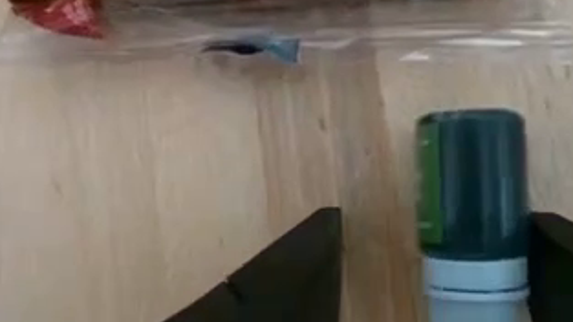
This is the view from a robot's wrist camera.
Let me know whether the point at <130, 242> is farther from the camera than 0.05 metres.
Yes
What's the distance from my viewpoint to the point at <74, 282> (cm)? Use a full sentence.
The camera sees the point at <74, 282> at a depth of 12 centimetres.
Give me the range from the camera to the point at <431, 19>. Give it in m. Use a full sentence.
Looking through the camera, the point at <431, 19> is about 0.10 metres away.
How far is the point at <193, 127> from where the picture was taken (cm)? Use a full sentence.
The camera sees the point at <193, 127> at a depth of 11 centimetres.
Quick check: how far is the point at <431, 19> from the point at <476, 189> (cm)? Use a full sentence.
Between the point at <431, 19> and the point at <476, 189>, the distance is 3 centimetres.
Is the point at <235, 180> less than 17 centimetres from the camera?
Yes
